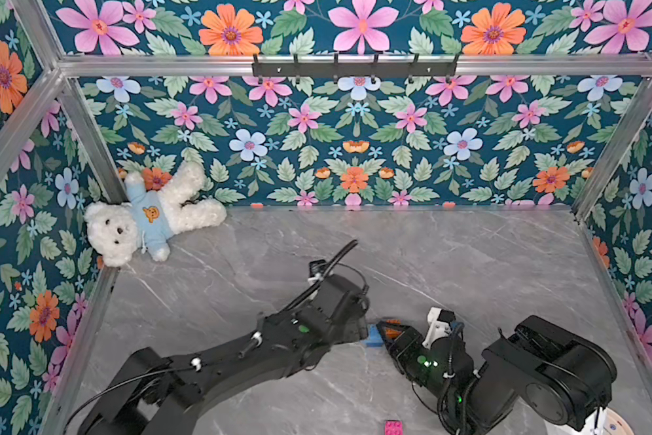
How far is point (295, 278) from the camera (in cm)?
109.2
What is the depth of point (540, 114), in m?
1.057
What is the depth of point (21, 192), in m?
0.886
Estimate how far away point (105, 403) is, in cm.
48.2
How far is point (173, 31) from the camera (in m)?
0.913
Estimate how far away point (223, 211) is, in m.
1.156
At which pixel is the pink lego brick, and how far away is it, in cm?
(395, 430), 85.8 cm
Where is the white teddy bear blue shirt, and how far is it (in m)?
(144, 221), 1.099 m
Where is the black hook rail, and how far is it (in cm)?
(374, 69), 93.1 cm
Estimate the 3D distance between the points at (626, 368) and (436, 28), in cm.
75.8
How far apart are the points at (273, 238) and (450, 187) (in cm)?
46.5
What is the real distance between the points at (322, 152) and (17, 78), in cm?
61.3
